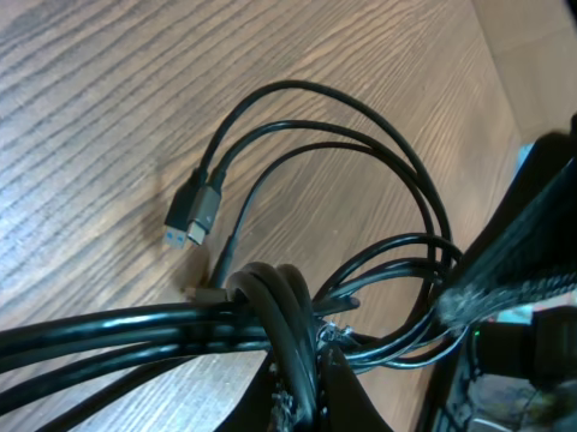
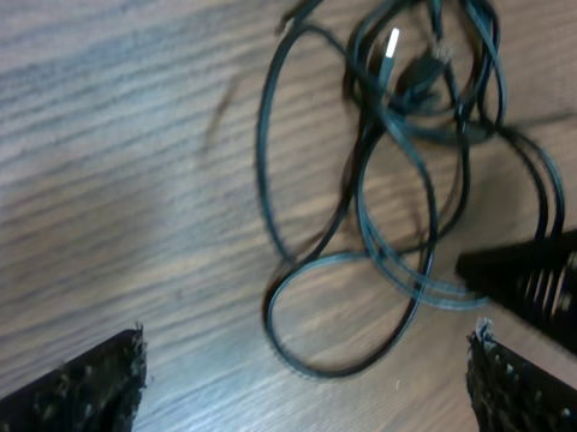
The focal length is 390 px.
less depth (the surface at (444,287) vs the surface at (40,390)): the surface at (40,390)
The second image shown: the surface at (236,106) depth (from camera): 20.3cm
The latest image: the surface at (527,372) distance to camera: 7.1cm
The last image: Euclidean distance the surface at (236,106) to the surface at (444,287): 18.8cm
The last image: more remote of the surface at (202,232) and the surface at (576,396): the surface at (202,232)
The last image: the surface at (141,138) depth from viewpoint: 18.6cm
